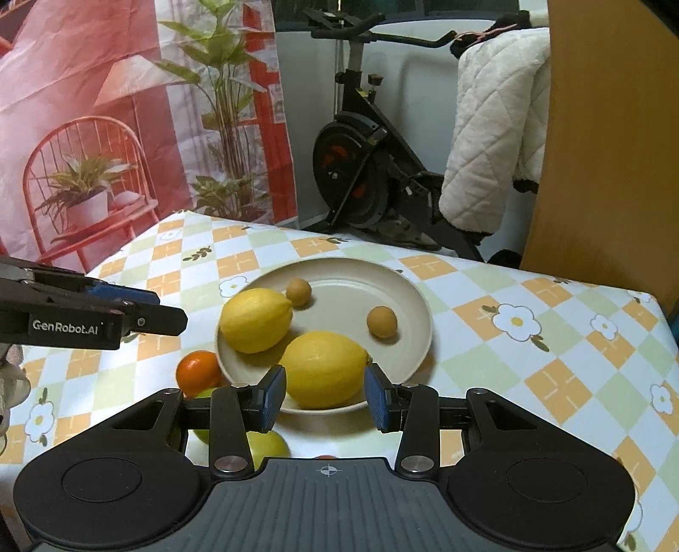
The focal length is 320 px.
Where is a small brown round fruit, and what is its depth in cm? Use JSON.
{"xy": [382, 325], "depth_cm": 27.4}
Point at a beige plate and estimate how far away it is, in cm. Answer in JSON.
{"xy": [347, 288], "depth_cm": 34.2}
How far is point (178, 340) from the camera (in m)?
0.312
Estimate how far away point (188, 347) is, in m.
0.304
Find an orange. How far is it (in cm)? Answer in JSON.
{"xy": [196, 374], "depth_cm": 24.0}
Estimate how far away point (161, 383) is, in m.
0.269
